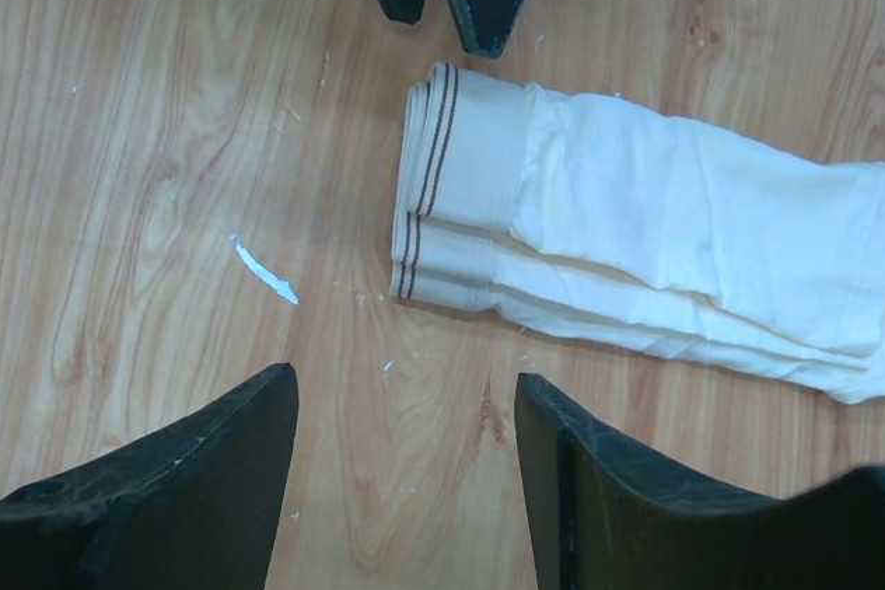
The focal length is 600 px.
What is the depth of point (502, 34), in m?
0.181
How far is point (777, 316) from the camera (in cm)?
24.2
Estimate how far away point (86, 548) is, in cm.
6.0
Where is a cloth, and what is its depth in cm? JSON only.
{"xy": [601, 217], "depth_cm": 22.0}
